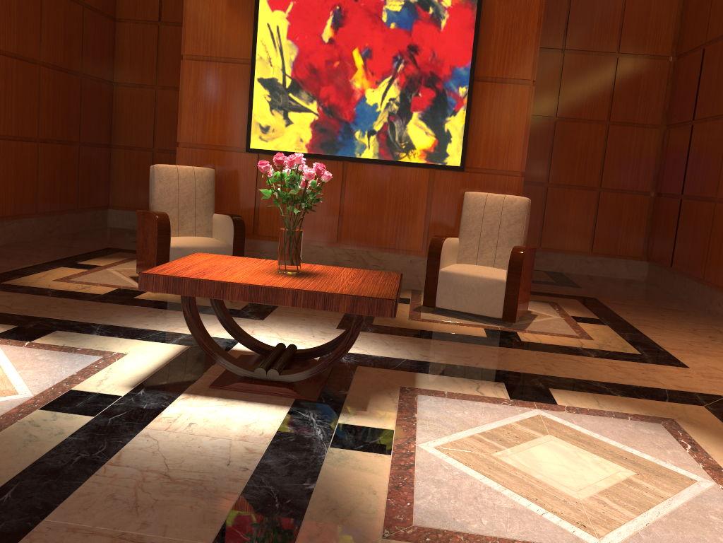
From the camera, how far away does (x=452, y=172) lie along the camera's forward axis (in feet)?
18.5

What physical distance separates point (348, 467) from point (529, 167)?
6.07 meters

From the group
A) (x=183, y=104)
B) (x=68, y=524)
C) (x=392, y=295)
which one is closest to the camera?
(x=68, y=524)

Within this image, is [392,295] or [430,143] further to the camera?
[430,143]

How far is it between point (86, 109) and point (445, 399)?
6290mm

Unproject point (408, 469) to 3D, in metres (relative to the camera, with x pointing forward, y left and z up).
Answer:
(2.31, -0.17, -0.82)

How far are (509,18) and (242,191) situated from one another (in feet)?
9.33

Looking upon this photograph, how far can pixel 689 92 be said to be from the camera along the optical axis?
22.6 ft

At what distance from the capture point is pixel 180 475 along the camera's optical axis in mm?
2128

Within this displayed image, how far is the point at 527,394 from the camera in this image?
3246 mm

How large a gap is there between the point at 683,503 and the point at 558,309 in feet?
11.0

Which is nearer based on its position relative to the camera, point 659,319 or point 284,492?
point 284,492

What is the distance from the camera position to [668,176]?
7244 mm

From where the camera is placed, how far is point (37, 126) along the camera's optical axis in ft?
21.7

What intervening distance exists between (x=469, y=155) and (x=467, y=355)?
2.32 m

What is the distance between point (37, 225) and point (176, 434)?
17.5 ft

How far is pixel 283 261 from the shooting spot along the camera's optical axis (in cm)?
308

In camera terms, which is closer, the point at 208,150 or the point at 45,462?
the point at 45,462

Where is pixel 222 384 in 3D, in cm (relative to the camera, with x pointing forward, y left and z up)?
(297, 66, -65)

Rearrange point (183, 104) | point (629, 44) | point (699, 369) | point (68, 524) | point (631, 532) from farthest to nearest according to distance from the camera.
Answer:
1. point (629, 44)
2. point (183, 104)
3. point (699, 369)
4. point (631, 532)
5. point (68, 524)

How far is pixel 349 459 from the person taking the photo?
7.70 feet

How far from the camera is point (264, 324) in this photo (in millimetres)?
4165

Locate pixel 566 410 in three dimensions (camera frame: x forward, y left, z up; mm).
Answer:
(3060, -1003, -801)
